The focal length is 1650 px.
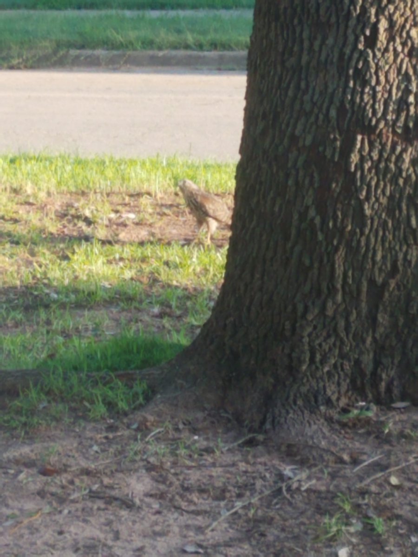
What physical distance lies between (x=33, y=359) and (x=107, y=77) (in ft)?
63.1

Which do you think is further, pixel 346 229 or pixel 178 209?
pixel 178 209

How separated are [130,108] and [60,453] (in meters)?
16.7

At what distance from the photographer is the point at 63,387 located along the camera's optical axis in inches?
313

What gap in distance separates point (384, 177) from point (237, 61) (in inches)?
937

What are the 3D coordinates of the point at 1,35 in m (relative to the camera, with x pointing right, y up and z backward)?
(-4.06, 4.77, -32.41)

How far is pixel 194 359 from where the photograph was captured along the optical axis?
25.1ft

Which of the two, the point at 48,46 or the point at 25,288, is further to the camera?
the point at 48,46

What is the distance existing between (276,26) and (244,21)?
1088 inches

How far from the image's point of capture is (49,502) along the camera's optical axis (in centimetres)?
643

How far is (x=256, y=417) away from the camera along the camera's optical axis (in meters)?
7.11

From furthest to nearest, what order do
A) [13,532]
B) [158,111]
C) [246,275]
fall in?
[158,111] → [246,275] → [13,532]

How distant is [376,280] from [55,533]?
1.72 metres

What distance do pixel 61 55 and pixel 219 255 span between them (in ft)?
62.8

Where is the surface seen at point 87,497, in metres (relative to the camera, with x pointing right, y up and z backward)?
(-0.47, -0.86, -6.46)

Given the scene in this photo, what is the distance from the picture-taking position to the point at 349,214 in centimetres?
664

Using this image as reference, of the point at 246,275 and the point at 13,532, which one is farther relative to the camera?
the point at 246,275

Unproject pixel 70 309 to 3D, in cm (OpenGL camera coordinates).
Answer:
(-91, -21, -1086)

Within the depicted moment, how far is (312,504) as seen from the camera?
620 centimetres

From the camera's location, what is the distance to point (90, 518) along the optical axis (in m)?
6.23

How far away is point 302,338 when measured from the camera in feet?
22.8

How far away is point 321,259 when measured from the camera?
679cm

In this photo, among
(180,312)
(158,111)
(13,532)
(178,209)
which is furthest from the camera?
(158,111)
